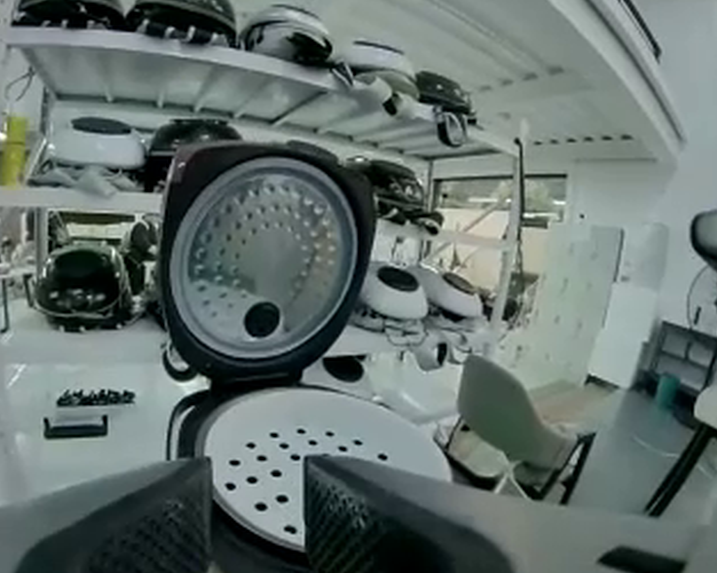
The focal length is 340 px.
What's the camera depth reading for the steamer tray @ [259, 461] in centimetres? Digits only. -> 28.4
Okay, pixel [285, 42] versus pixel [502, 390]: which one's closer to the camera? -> pixel [285, 42]
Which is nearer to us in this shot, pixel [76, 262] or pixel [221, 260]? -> pixel [221, 260]
